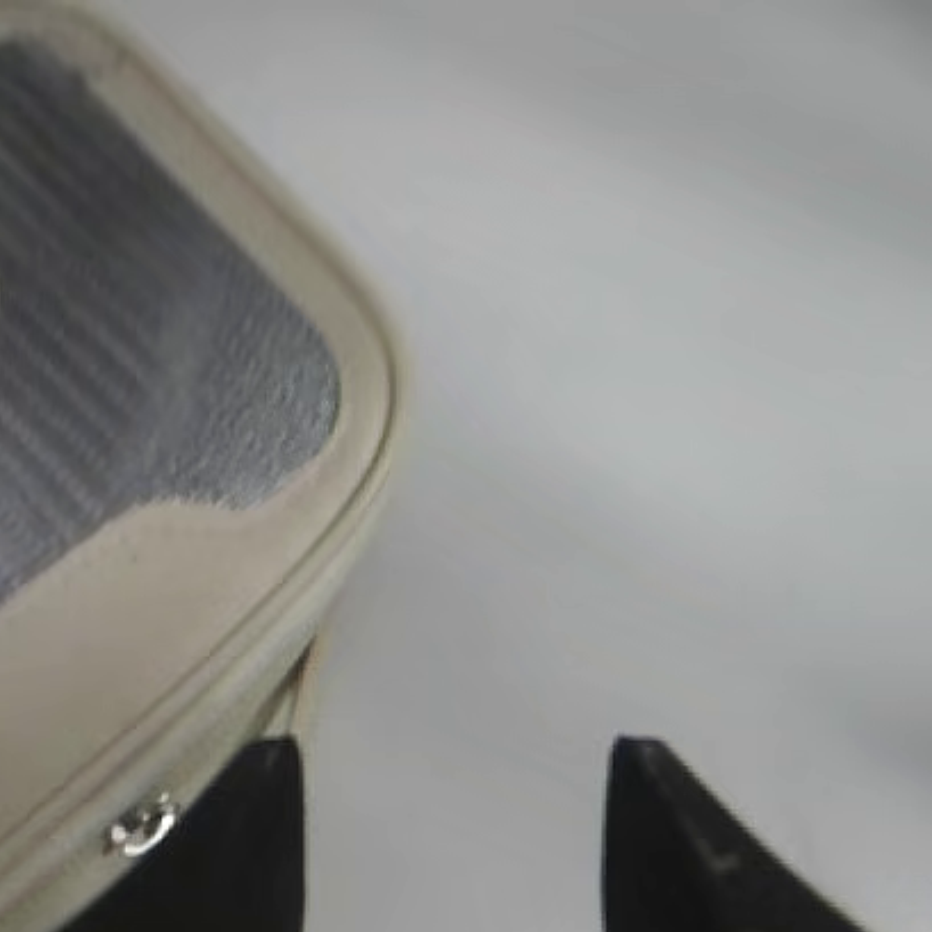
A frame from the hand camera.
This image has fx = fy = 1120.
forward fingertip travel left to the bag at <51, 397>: 10 centimetres.
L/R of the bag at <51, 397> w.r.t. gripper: Left.
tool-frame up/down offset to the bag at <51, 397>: Up: 2 centimetres.
